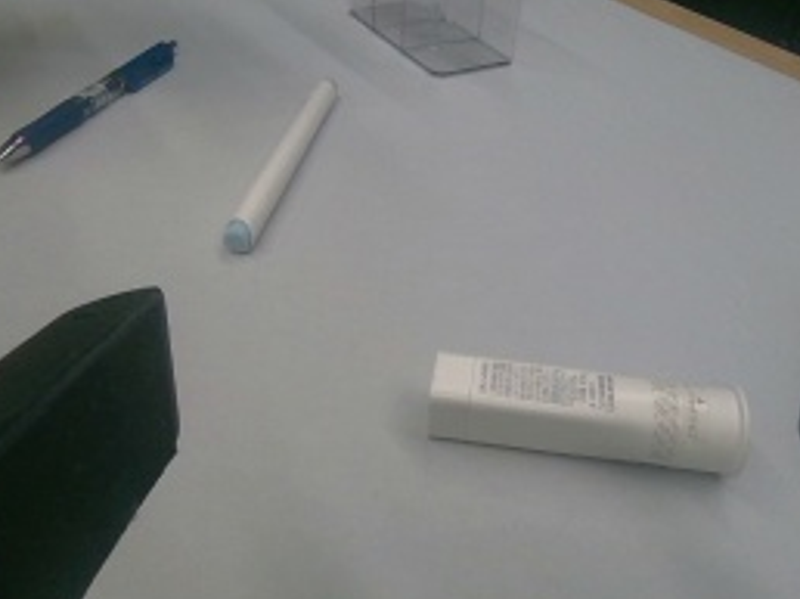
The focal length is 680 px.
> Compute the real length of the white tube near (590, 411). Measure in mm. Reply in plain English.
End to end, the white tube near (590, 411) spans about 87 millimetres.
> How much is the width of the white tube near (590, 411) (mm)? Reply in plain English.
To fit around the white tube near (590, 411), the fingers should spread 24 millimetres.
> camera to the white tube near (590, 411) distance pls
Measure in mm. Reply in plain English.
Seen from the camera, the white tube near (590, 411) lies at a depth of 187 millimetres.
